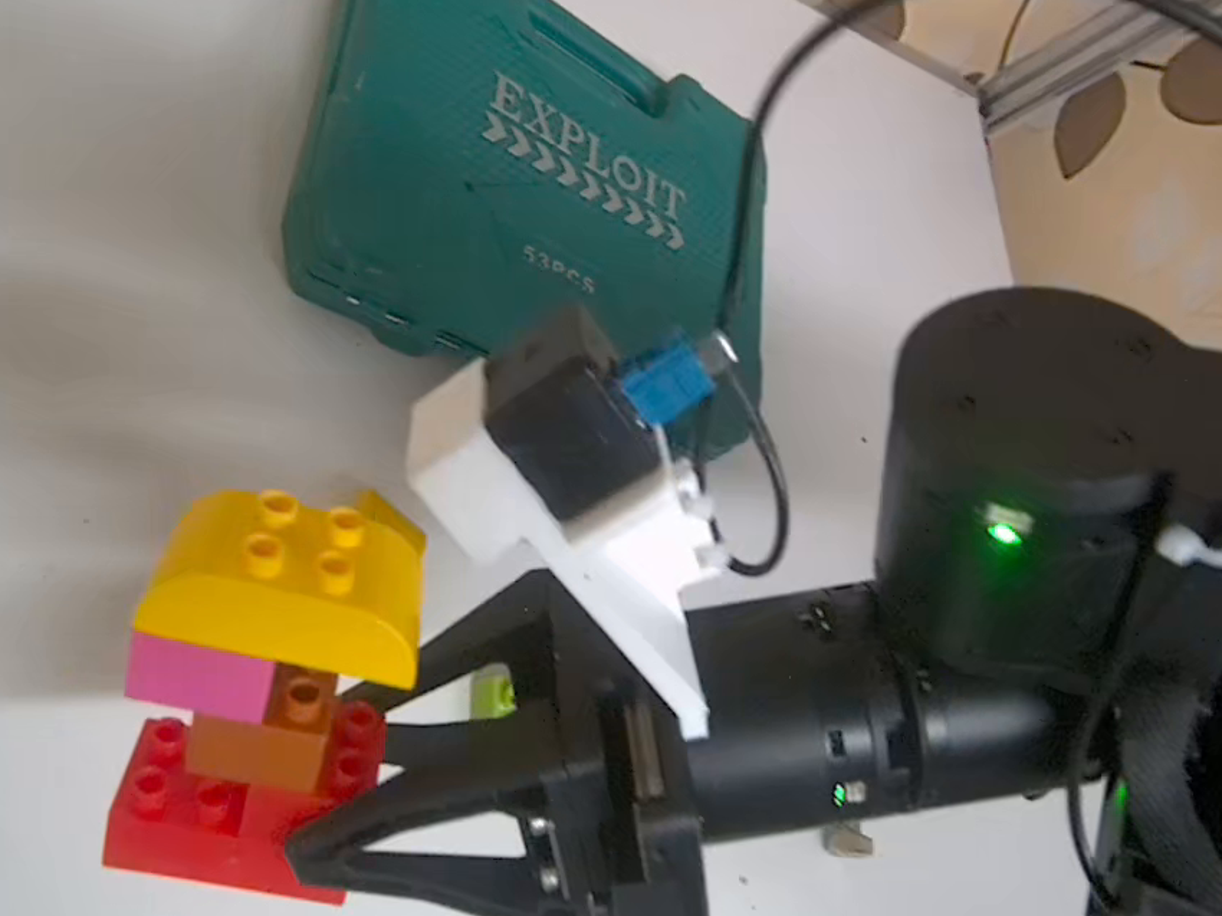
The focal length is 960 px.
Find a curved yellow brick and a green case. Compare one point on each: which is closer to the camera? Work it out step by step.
Curved yellow brick: at (288, 583), depth ≈ 23.3 cm
Green case: at (518, 176), depth ≈ 42.6 cm
Compare the depths: 23.3 < 42.6
Closer to the camera: curved yellow brick
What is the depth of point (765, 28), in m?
0.676
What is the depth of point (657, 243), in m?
0.470
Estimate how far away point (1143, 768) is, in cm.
22.5
